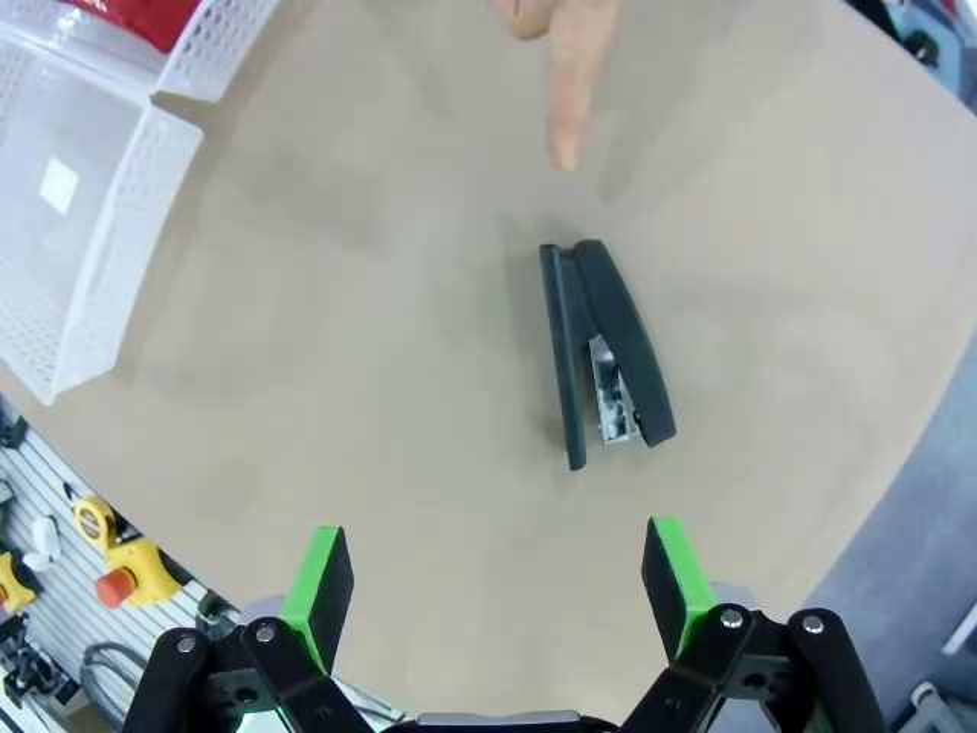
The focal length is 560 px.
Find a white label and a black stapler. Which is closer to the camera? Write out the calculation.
White label: at (58, 182), depth ≈ 33.9 cm
Black stapler: at (596, 319), depth ≈ 27.7 cm
Depths: 27.7 < 33.9
Closer: black stapler
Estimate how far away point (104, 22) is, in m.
0.311
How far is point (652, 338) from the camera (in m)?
0.301
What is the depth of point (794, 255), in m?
0.280
